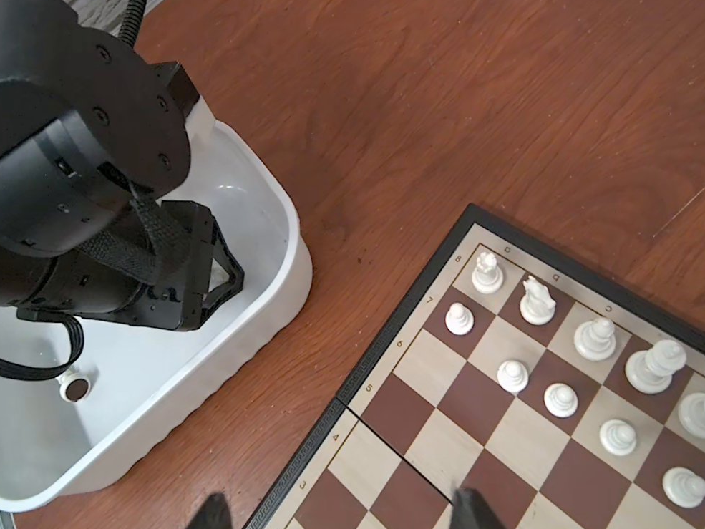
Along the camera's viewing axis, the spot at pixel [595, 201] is 31.7 cm out.
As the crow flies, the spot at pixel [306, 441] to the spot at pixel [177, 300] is 11.2 cm.
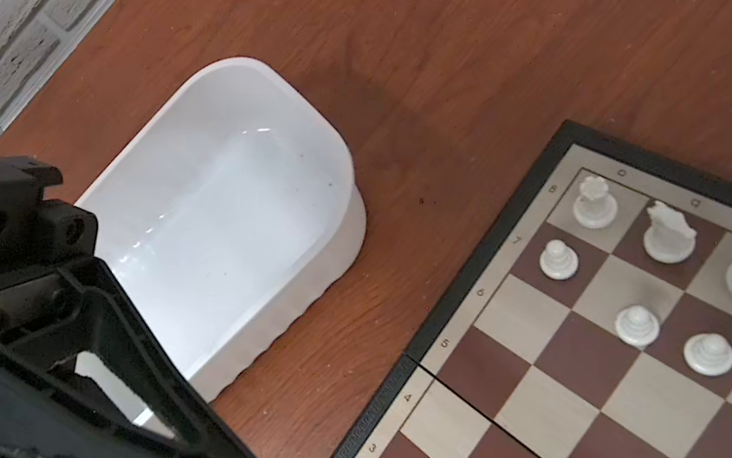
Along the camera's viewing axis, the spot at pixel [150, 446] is 11.7 cm out.
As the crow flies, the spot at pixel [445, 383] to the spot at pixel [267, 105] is 20.8 cm.
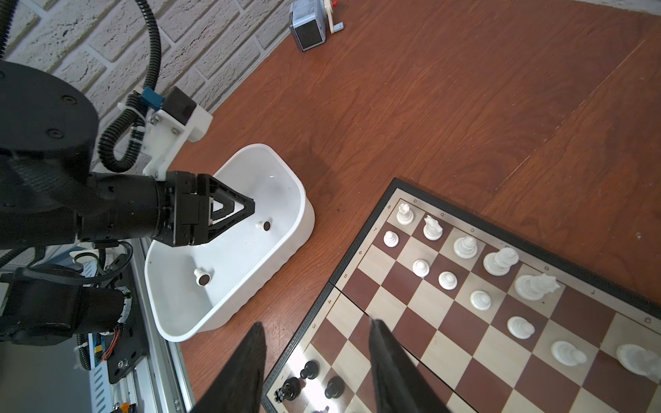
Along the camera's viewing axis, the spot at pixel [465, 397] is 19.8 cm out.
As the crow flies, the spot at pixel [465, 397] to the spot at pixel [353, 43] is 50.7 cm.
